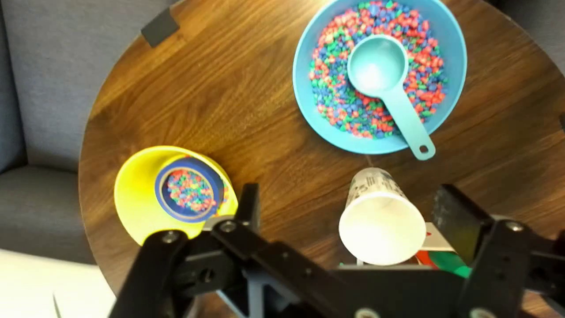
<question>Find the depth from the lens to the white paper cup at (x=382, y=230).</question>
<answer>roughly 35.2 centimetres</answer>
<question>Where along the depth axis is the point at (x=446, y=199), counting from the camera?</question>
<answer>roughly 14.8 centimetres</answer>
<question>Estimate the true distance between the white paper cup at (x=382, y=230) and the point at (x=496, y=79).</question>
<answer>roughly 22.6 centimetres</answer>
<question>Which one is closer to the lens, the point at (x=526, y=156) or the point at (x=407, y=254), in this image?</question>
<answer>the point at (x=407, y=254)</answer>
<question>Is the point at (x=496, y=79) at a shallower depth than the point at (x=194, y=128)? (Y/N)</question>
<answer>Y</answer>
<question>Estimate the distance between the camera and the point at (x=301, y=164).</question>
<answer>roughly 45.3 centimetres</answer>
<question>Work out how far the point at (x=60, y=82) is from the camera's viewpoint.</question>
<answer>roughly 115.5 centimetres</answer>
